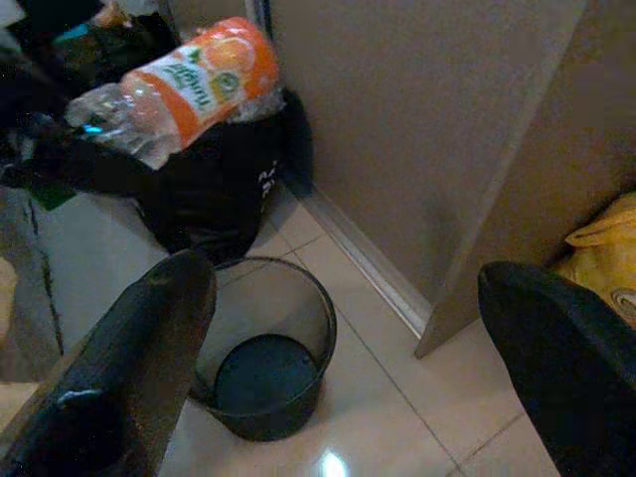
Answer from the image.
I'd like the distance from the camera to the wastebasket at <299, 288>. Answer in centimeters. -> 62.1 cm.
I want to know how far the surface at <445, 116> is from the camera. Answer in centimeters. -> 55.2 cm.
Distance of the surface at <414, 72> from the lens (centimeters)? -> 56.5 cm.
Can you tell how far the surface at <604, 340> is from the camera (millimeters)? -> 63 mm.
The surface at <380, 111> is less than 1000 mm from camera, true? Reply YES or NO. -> YES.
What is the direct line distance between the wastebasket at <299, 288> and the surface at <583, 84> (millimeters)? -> 437 mm.
